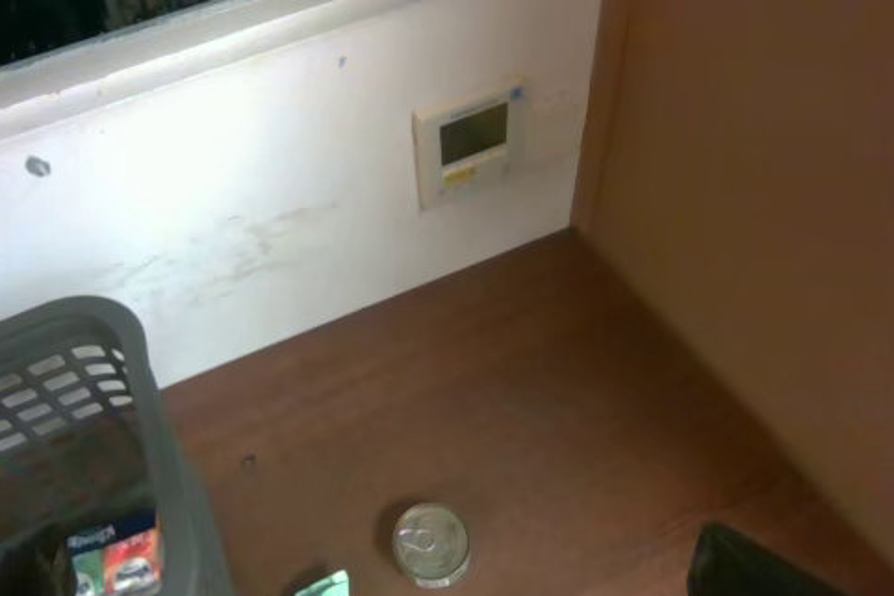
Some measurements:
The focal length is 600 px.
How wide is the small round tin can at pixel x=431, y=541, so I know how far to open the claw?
71 mm.
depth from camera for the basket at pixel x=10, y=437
537 mm.
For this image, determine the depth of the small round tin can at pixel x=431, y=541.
582 mm.
